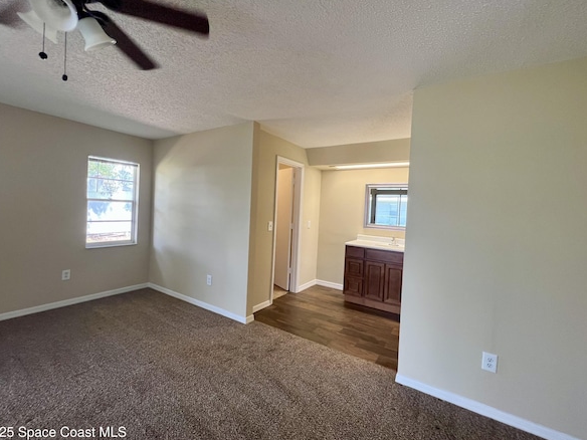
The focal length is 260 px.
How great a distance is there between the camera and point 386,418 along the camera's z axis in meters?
1.82

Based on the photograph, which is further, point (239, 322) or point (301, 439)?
point (239, 322)

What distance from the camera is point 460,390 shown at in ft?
6.43

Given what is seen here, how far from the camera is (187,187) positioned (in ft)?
12.3

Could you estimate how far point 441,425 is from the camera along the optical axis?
178 centimetres

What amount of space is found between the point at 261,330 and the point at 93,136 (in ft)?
11.5

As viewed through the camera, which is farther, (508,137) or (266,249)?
(266,249)

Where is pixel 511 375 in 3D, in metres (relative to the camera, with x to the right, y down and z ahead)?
(1.50, 1.07, 1.80)

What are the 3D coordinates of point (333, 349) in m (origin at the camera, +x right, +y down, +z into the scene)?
(0.41, 1.33, 2.69)

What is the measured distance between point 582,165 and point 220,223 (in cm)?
332

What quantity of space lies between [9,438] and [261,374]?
5.10 feet

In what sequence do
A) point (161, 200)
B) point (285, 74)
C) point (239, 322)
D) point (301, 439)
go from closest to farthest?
point (301, 439) < point (285, 74) < point (239, 322) < point (161, 200)

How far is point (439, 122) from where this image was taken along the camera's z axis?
201 centimetres

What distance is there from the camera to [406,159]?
137 inches

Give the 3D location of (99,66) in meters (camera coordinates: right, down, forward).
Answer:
(-1.47, -1.16, 1.92)

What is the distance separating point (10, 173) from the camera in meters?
2.95

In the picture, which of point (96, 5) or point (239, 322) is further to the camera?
point (239, 322)

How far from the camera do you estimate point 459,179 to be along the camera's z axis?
1.95m

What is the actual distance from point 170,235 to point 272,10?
351 cm

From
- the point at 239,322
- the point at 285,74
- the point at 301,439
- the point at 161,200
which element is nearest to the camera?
the point at 301,439

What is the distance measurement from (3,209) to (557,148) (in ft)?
17.0

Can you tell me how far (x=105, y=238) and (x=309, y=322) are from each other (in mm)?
3261

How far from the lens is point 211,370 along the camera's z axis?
227cm
